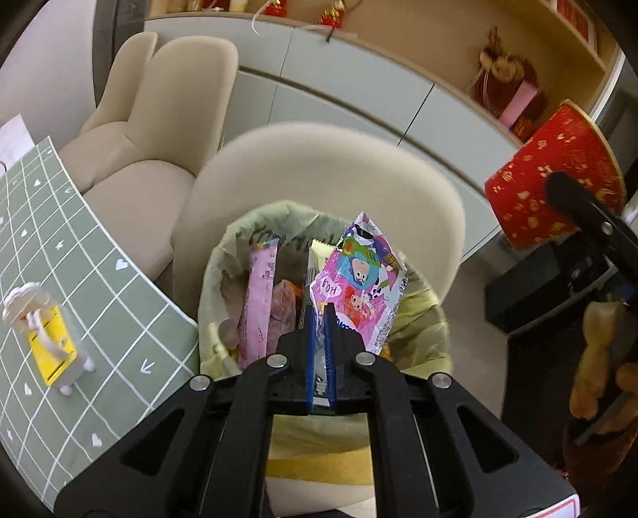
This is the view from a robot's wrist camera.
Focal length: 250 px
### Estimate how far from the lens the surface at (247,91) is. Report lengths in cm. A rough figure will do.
67

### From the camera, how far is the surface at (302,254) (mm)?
270

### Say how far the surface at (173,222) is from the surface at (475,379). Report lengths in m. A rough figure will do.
1.70

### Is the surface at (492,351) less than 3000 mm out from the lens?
Yes.

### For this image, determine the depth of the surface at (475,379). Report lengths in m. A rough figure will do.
1.11

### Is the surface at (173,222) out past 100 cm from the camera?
No.

